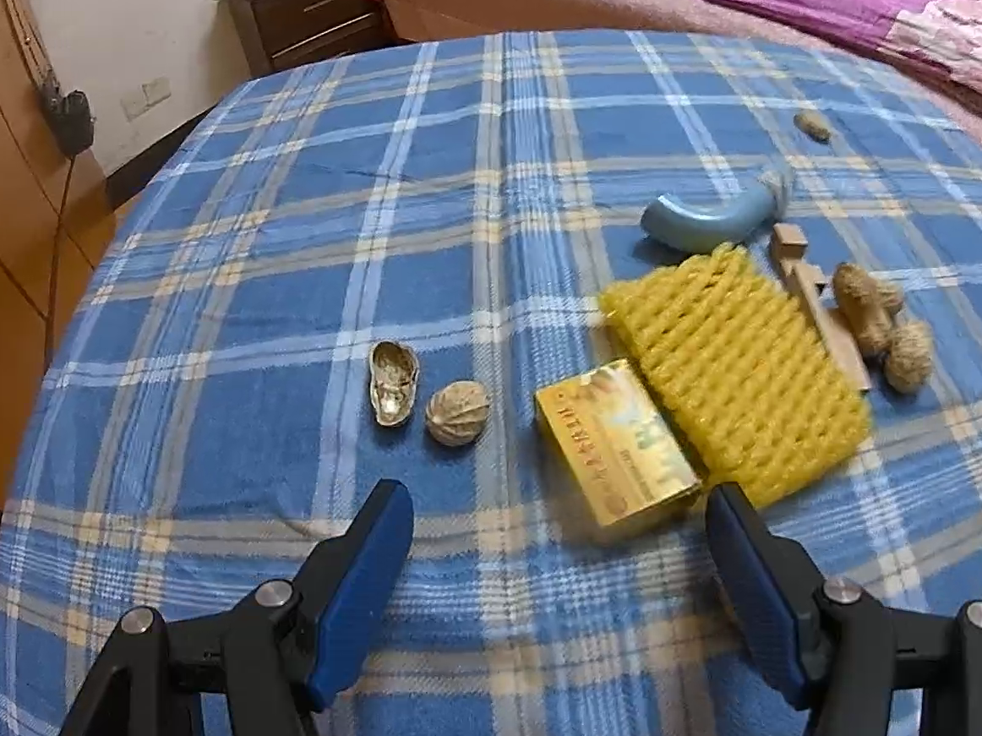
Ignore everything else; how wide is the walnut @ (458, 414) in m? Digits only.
0.018
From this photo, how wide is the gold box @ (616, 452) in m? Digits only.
0.026
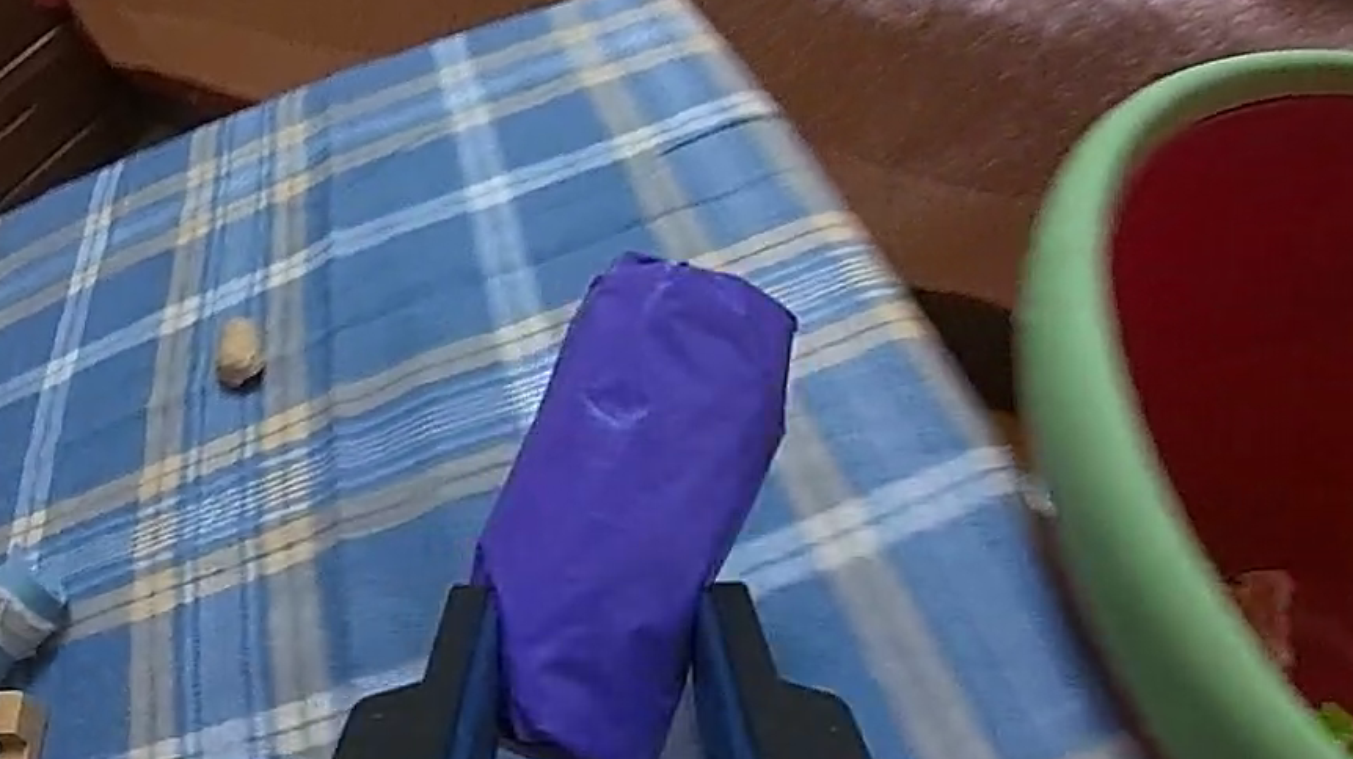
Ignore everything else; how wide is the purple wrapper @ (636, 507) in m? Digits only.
0.031
